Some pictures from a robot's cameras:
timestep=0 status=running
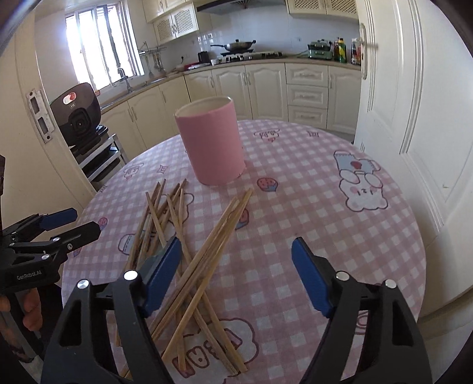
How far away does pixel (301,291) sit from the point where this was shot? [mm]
138 mm
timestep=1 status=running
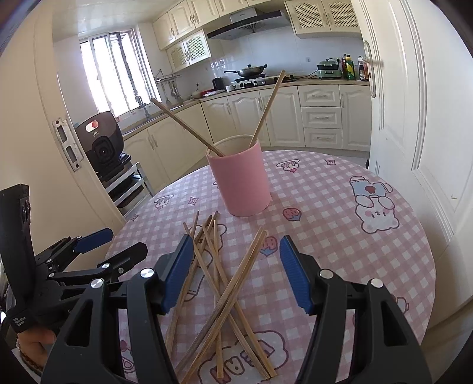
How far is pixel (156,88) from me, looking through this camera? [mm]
2046 mm
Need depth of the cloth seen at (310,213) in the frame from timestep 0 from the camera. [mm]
199 mm
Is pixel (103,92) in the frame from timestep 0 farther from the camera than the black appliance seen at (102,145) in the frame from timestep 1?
yes
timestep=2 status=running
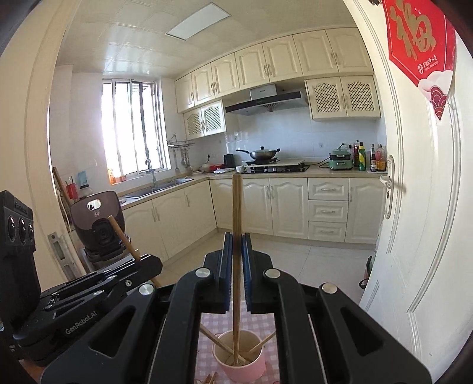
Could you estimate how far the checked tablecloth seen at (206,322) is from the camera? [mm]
364 mm
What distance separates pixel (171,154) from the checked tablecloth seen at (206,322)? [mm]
2392 mm
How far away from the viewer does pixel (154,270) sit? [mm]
134 mm
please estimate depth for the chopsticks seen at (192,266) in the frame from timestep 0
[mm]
158 mm
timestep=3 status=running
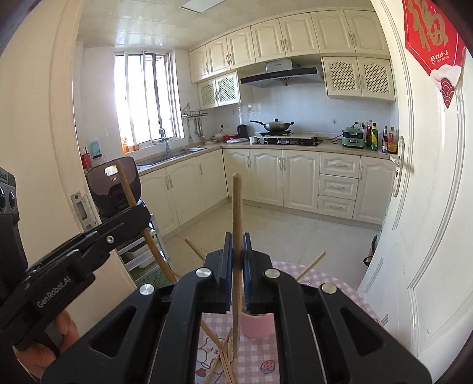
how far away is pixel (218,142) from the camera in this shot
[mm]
2537 mm
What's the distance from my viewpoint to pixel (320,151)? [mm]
1559 mm
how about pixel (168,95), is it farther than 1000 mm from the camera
yes
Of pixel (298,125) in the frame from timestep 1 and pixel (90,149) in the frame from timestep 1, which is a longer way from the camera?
pixel (298,125) in the frame from timestep 1
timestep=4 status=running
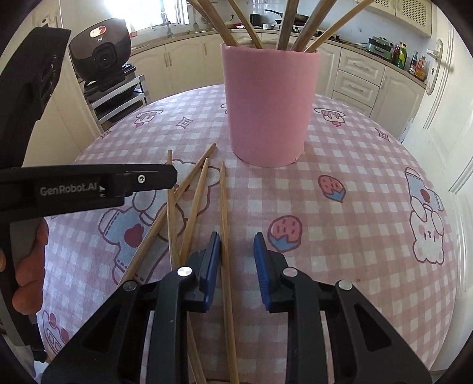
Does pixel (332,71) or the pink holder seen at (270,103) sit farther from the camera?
pixel (332,71)
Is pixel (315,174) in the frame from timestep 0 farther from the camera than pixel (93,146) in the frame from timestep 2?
no
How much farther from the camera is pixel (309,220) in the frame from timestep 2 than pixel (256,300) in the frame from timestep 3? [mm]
1644 mm
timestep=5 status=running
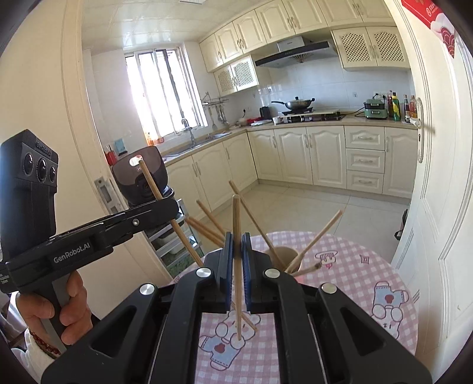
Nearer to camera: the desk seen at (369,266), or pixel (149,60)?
the desk seen at (369,266)
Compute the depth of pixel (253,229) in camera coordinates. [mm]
1638 mm
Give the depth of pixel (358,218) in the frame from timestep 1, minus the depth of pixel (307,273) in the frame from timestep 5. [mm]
-122 mm
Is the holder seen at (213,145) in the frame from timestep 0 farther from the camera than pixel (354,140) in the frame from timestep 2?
no
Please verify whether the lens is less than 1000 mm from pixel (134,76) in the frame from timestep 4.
yes
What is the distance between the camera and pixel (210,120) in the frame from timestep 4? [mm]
228 mm
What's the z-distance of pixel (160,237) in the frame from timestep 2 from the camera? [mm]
1662 mm
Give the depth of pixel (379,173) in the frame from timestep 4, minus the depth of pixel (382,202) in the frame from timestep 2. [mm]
-1087 mm
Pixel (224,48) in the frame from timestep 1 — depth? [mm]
1914 mm
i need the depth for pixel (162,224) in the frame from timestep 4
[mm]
138 mm
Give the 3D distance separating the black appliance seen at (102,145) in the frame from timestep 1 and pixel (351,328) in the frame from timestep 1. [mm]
1010 mm
